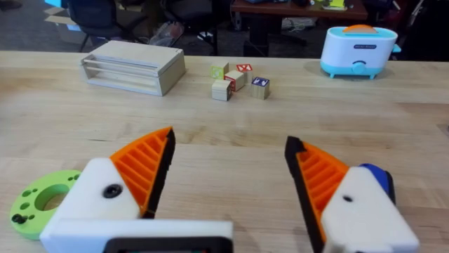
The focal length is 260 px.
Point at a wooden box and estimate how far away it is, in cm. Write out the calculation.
Location: (133, 67)
Edge pixels: (80, 60), (183, 74)
Span in the image = sqrt((183 - 80)^2 + (74 - 60)^2) = 104 px
Physical span: about 20.7 cm
Distance from the camera = focal length * physical span / span in the image = 260 * 20.7 / 104 = 51.8 cm
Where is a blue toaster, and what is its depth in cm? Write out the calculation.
Location: (359, 51)
Edge pixels: (359, 75), (360, 25)
Span in the image = sqrt((360 - 359)^2 + (75 - 25)^2) = 50 px
Physical span: about 10.1 cm
Distance from the camera = focal length * physical span / span in the image = 260 * 10.1 / 50 = 52.5 cm
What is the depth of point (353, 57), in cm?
51.9
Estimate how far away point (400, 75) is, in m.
0.564
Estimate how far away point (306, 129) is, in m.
0.430
